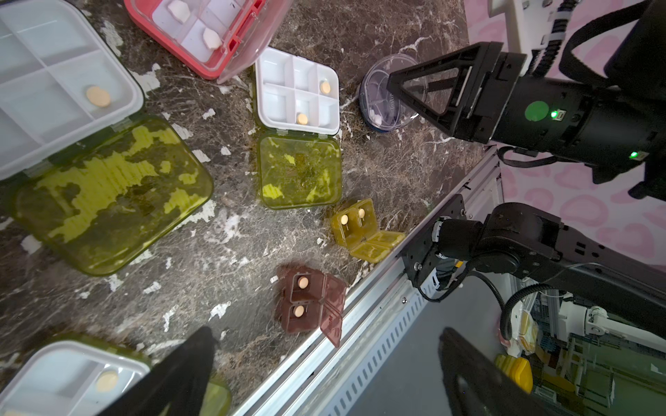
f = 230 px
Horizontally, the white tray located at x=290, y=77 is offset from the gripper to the left.
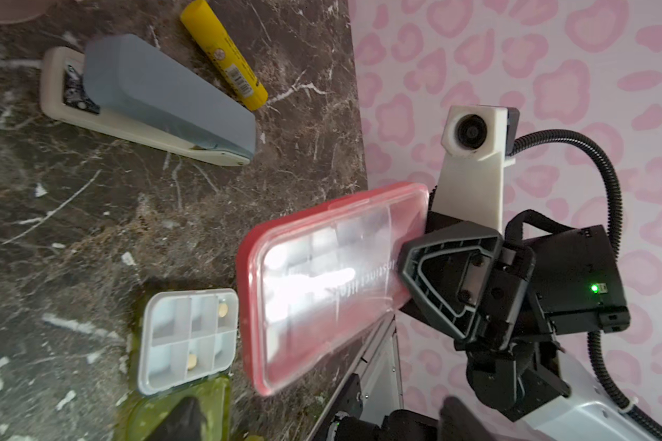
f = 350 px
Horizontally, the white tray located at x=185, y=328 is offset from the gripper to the left.
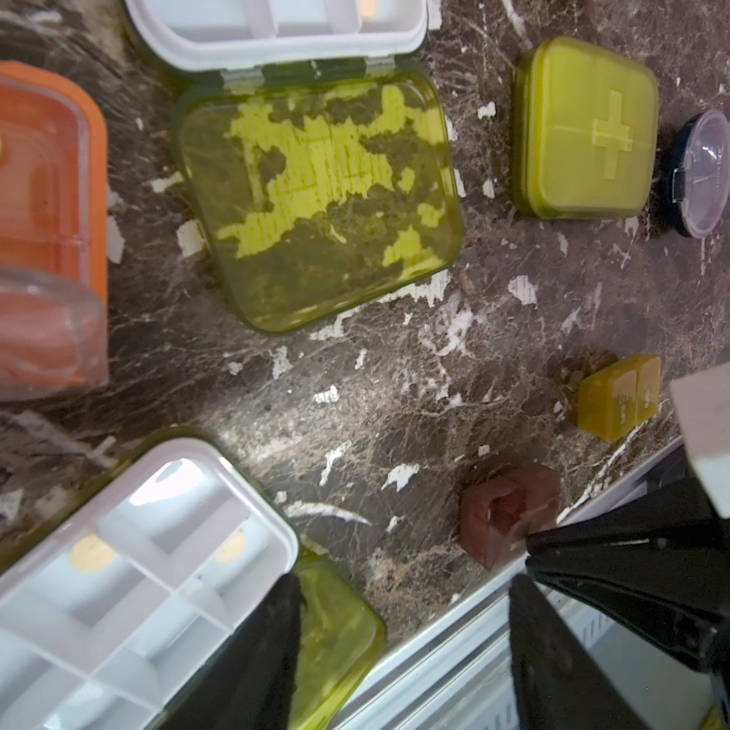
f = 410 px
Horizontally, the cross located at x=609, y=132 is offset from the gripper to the right.
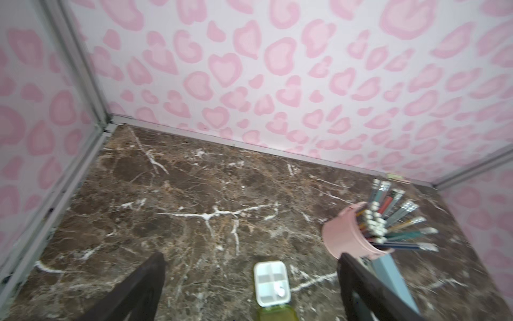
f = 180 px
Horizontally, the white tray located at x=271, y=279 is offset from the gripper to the right.
